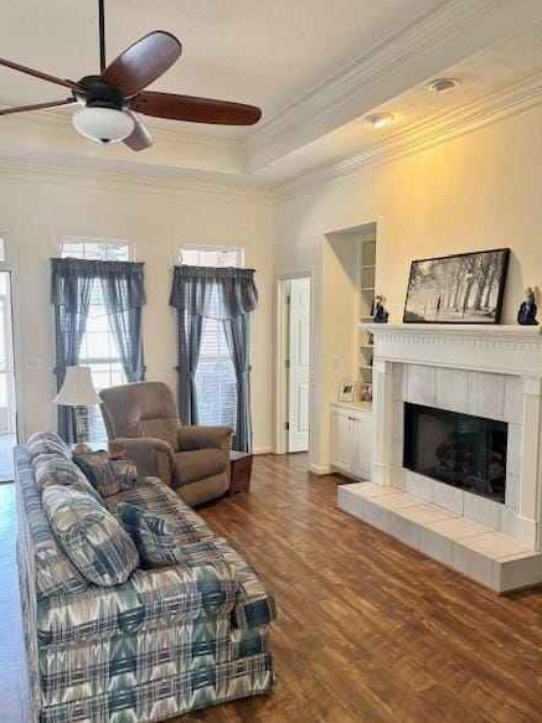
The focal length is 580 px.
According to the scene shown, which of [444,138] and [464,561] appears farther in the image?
[444,138]

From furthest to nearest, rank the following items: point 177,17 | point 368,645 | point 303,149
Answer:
point 303,149 > point 177,17 > point 368,645

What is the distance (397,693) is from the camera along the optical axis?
99.4 inches

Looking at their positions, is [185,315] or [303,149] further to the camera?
[185,315]

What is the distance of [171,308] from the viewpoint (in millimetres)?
6326

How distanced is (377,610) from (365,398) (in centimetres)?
296

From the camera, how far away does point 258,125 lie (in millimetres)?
5485

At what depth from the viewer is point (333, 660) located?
2775mm

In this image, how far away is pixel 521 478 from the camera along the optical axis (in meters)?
3.70

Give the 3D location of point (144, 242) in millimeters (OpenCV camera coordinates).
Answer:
(-1351, -1270, 6206)

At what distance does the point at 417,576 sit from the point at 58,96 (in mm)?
4597

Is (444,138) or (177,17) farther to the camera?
(444,138)

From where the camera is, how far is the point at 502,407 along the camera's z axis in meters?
3.90

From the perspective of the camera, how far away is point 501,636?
298 centimetres

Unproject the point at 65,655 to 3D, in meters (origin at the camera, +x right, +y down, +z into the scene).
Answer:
(-0.76, 1.09, 2.12)

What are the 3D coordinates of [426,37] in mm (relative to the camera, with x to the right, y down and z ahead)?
(943, -1967, 3546)

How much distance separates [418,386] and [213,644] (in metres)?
2.91

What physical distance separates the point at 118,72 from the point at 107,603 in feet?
7.35

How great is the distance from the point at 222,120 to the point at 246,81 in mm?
1525

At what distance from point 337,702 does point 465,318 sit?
8.73 feet

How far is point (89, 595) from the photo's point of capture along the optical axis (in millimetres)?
2187

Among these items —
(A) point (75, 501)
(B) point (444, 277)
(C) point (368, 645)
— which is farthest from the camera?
(B) point (444, 277)

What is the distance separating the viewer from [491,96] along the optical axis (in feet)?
12.5
